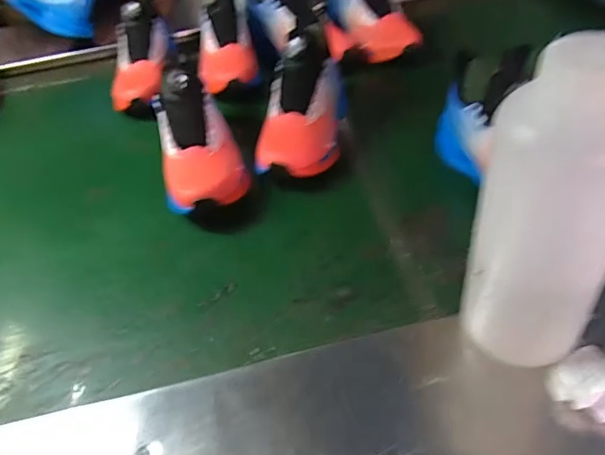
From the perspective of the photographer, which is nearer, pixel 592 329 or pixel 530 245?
pixel 530 245

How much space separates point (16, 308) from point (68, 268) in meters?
0.071

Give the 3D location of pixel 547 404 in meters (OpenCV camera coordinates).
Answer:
(0.186, 0.135, 0.384)

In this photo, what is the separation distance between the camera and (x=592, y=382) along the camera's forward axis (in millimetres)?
376

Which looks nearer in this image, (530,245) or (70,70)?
(530,245)

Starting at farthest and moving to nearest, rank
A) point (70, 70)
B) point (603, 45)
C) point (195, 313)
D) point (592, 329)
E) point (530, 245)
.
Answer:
1. point (70, 70)
2. point (195, 313)
3. point (592, 329)
4. point (530, 245)
5. point (603, 45)

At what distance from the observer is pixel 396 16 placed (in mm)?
870

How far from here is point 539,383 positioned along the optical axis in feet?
1.305

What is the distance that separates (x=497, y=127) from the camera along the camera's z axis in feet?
1.052

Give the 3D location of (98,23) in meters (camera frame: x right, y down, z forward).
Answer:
(-0.410, -0.408, 1.014)

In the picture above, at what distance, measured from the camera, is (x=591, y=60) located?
270 mm

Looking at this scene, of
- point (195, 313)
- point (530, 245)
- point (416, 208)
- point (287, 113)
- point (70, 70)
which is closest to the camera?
point (530, 245)

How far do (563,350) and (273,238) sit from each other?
327 millimetres

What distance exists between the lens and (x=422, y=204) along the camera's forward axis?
604mm

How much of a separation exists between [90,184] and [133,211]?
0.369 ft

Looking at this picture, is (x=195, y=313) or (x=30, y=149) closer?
(x=195, y=313)

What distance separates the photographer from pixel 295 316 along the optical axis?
0.515m

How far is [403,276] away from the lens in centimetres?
53.7

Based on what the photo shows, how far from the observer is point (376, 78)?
0.875m

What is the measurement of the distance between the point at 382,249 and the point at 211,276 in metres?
0.195

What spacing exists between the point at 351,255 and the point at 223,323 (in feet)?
0.525

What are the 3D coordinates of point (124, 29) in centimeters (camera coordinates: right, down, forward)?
(-30.6, -34.1, 87.0)

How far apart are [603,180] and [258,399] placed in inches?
11.74
